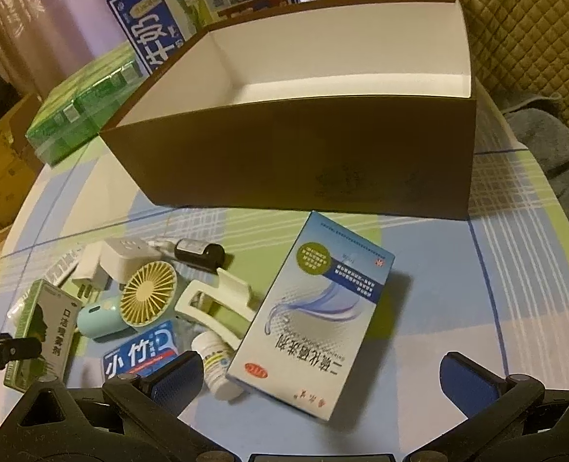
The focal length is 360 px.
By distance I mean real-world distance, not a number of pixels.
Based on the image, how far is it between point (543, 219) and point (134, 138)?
373mm

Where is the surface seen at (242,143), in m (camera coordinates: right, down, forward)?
(-0.034, -0.070, 0.286)

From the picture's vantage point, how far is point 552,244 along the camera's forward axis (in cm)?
23.1

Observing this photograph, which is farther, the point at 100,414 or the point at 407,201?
the point at 407,201

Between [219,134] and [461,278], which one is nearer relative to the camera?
[461,278]

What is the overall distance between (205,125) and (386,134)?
0.463ft

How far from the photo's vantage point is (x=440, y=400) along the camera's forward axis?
0.197m

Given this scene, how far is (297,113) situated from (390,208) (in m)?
0.112

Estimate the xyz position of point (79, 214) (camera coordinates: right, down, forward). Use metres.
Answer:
(-0.307, -0.031, 0.483)

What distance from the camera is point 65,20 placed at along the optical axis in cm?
127.2

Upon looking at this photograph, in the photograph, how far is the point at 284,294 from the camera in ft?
0.693

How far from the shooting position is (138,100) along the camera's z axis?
0.374 metres

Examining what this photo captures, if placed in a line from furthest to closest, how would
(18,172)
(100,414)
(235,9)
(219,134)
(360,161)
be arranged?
(18,172) > (235,9) > (219,134) > (360,161) > (100,414)

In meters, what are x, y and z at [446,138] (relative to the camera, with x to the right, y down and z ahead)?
(0.105, -0.063, 0.218)

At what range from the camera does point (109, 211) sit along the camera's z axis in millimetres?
453

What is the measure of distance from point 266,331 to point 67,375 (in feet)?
0.844

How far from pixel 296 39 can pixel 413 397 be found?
43.8 cm

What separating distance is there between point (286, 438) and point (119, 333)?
0.196 m

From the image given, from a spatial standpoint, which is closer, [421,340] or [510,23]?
[421,340]

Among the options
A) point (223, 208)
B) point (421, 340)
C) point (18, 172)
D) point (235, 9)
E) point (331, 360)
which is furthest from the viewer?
point (18, 172)

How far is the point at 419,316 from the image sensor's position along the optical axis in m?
0.238

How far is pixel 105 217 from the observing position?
449 millimetres

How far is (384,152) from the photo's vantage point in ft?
0.809
